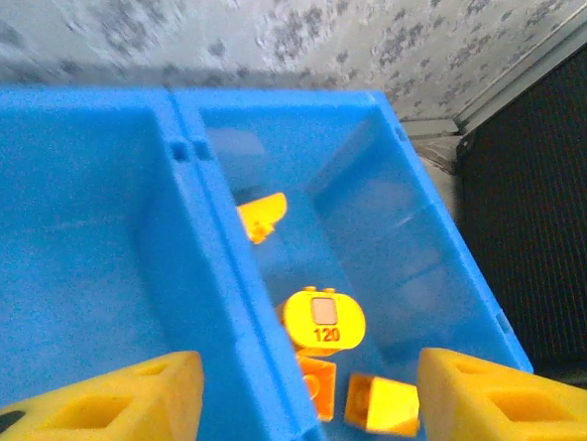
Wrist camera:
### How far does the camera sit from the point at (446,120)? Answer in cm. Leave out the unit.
55

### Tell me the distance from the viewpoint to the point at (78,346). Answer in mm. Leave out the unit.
221

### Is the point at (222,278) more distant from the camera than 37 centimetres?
no

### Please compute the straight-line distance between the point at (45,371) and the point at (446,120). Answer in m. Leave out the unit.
0.54

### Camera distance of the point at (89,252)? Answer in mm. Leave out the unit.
245

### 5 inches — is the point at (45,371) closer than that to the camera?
no

